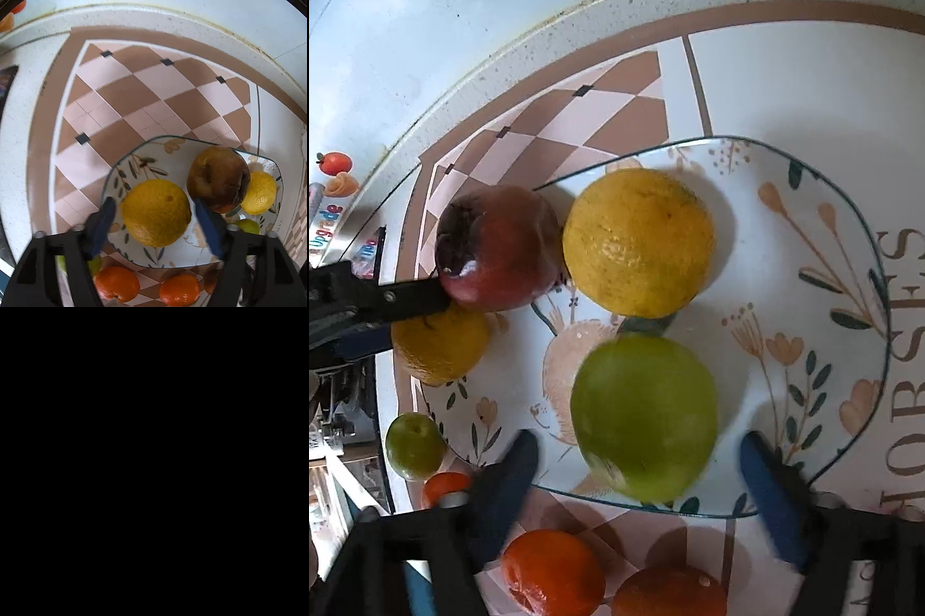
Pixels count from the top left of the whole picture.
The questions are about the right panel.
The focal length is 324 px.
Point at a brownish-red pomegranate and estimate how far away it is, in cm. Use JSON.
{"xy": [499, 251], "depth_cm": 12.1}
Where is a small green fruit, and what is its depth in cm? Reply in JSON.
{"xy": [413, 446], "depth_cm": 19.6}
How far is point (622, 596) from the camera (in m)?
0.119
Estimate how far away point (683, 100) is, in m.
0.149
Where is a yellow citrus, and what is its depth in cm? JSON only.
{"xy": [640, 242], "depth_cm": 9.7}
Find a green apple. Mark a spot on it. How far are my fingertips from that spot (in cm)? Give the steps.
Where the fingertips would meet: pixel (640, 438), depth ≈ 12.9 cm
Green apple: pixel (644, 414), depth ≈ 9.8 cm
Forward = object depth − fingertip depth = 9.8 − 12.9 = -3.1 cm
Right of the fingertips ≈ 0.1 cm
Down from the fingertips ≈ -1.7 cm
Distance = √(forward² + right² + down²) = √((-3.1)² + 0.1² + (-1.7)²) = 3.5 cm
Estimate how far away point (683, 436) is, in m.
0.098
